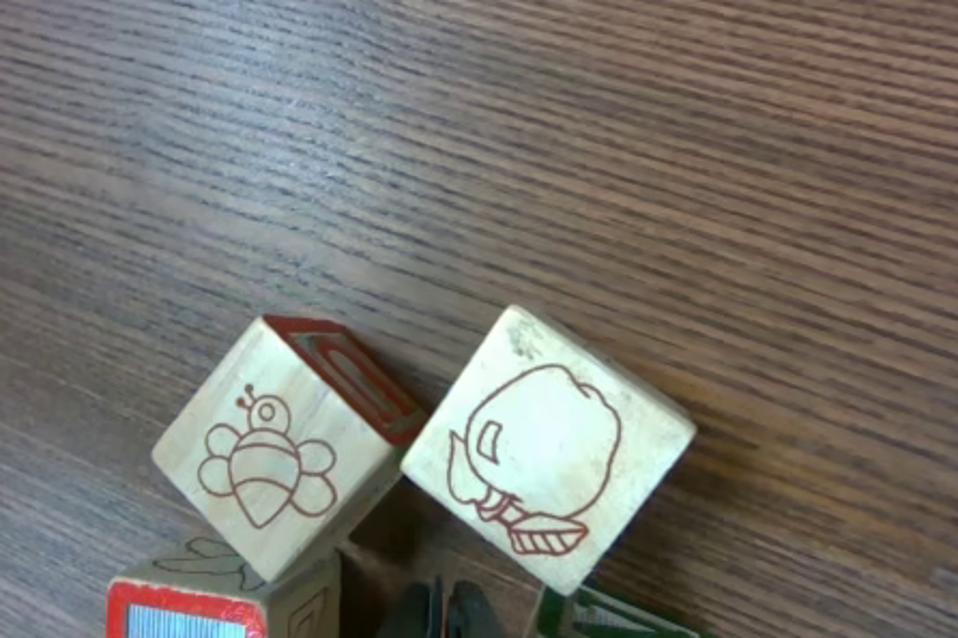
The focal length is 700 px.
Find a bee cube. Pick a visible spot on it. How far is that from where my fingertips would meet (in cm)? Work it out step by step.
Where the fingertips would meet: pixel (440, 615), depth ≈ 9.5 cm
Bee cube: pixel (284, 443), depth ≈ 10.5 cm
Ahead = object depth − fingertip depth = 10.5 − 9.5 = 1.0 cm
Right of the fingertips ≈ -2.3 cm
Down from the fingertips ≈ -2.2 cm
Straight-line distance = √(ahead² + right² + down²) = √(1.0² + (-2.3)² + (-2.2)²) = 3.3 cm
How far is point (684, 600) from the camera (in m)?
0.12
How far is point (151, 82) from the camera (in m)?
0.14
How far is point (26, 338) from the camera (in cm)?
15.3
